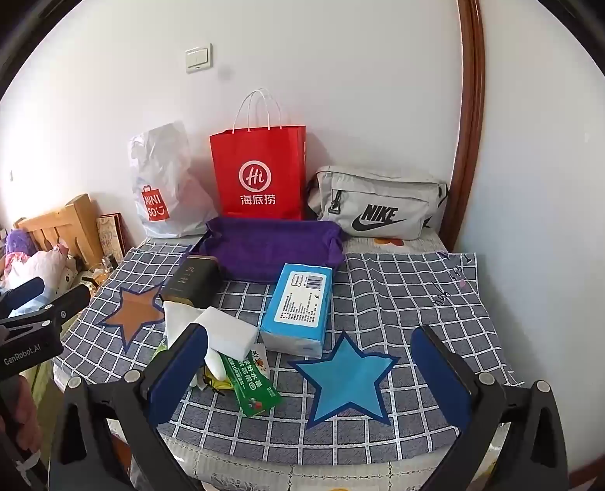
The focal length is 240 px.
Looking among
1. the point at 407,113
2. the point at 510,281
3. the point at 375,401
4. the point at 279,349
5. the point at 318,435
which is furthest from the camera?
the point at 407,113

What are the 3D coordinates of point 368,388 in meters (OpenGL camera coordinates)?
(0.093, -0.200, -0.284)

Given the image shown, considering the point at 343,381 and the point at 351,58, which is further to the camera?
the point at 351,58

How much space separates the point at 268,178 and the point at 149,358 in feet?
1.586

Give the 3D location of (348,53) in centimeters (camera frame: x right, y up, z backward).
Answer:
(12.1, 53.3, -49.2)

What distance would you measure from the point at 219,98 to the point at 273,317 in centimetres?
62.4

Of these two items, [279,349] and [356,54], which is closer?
[279,349]

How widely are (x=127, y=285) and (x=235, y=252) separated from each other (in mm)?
294

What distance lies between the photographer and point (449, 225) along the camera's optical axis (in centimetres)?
70.9

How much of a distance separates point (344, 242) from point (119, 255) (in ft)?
3.094

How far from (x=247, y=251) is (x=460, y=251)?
26.43 inches

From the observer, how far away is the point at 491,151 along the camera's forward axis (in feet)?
1.538

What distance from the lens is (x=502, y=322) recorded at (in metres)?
0.421

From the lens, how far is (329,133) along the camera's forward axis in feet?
2.056

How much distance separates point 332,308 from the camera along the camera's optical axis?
423mm

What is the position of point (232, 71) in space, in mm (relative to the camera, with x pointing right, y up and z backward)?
(-205, 501, -531)

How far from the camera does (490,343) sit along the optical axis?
30.9cm

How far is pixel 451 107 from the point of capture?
53.5 cm

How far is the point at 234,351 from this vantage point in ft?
0.904

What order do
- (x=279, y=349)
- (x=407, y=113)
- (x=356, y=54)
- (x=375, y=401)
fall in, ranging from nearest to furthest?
(x=375, y=401) < (x=279, y=349) < (x=356, y=54) < (x=407, y=113)

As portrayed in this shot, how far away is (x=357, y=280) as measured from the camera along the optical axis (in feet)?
1.574

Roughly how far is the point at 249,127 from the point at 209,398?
2.182 ft

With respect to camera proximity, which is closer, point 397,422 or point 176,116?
point 397,422
